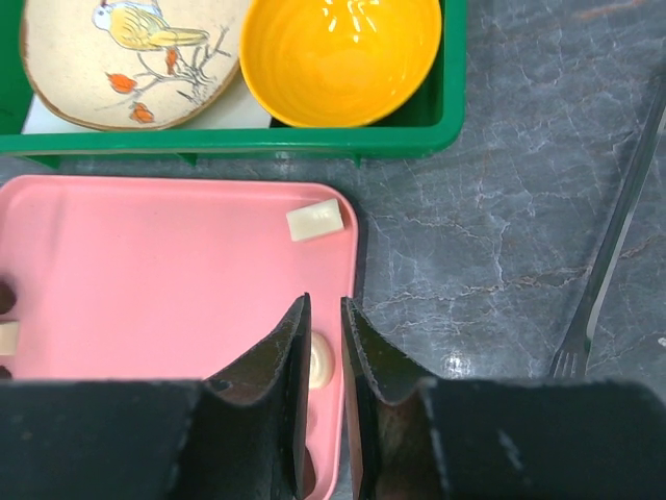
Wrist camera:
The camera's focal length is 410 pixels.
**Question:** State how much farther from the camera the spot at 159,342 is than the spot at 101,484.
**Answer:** 27.1 cm

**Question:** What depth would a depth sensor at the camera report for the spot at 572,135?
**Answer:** 26.4 cm

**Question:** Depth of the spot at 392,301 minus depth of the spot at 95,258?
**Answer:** -4.6 cm

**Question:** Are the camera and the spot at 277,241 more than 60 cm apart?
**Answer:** no

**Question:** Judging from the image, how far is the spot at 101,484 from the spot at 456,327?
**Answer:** 25.6 cm

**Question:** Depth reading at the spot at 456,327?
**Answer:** 26.3 cm

